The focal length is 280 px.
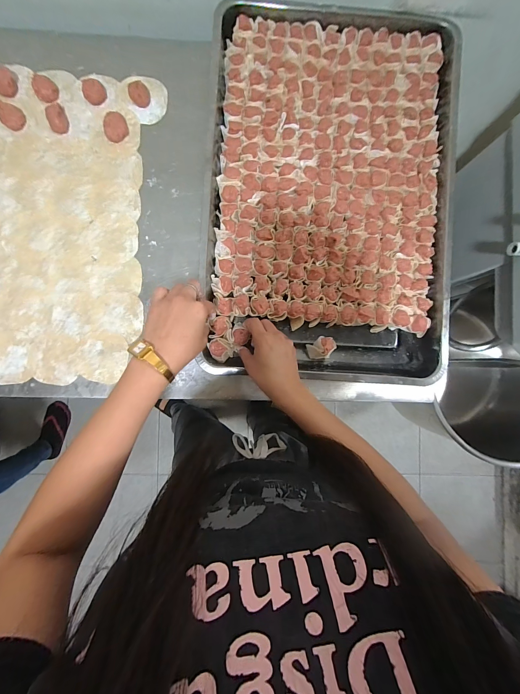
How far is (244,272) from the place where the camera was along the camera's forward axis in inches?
17.05

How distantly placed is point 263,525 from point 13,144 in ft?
2.13

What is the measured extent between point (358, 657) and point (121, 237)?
21.11 inches

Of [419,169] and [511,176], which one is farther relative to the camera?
[511,176]

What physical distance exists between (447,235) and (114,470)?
567 millimetres

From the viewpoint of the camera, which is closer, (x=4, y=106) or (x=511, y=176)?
(x=4, y=106)

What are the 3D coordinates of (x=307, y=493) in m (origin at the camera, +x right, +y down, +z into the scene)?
(0.051, 0.159, 0.302)

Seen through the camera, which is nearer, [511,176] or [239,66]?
[239,66]

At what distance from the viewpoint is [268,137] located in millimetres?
445

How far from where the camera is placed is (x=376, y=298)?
1.472ft

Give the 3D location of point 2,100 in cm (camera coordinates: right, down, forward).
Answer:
(-39.9, -38.1, 43.3)

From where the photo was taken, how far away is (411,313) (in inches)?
17.77

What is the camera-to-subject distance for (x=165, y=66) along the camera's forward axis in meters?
0.47

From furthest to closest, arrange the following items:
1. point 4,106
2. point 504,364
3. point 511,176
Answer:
point 504,364 → point 511,176 → point 4,106

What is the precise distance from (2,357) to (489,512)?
1.85 meters

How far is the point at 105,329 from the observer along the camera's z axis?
45.4 cm

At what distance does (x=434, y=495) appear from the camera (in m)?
1.29

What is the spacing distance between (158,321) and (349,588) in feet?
0.95

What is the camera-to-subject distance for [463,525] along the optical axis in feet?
4.17

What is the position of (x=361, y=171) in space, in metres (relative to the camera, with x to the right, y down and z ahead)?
(0.163, -0.282, 0.458)

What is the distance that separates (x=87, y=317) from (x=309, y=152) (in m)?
0.45

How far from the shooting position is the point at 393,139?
454mm

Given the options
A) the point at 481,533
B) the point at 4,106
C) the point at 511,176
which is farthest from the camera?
the point at 481,533
